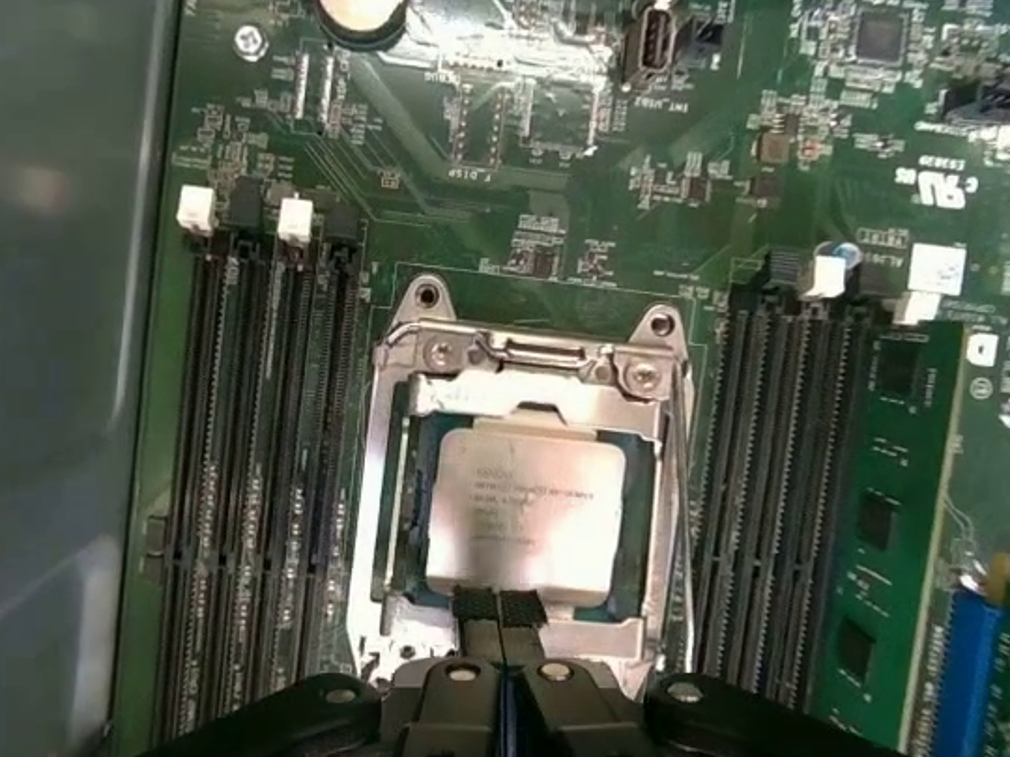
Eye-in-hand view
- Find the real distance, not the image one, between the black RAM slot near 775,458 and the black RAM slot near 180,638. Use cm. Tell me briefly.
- About 14.8 cm.
